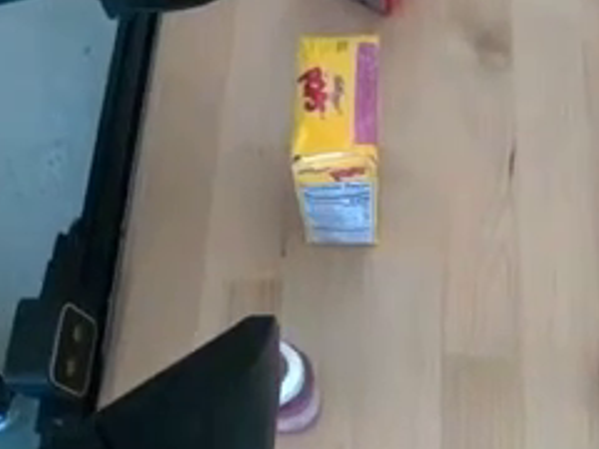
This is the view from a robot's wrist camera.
Estimate the distance between the camera and the surface at (238, 375). In inches, please.
Answer:
around 3.4 in
Estimate the distance between the camera and the surface at (487, 290). In inches, please.
Answer:
around 18.6 in
Estimate the distance between the camera and the surface at (487, 407). In inches, please.
Answer:
around 17.6 in
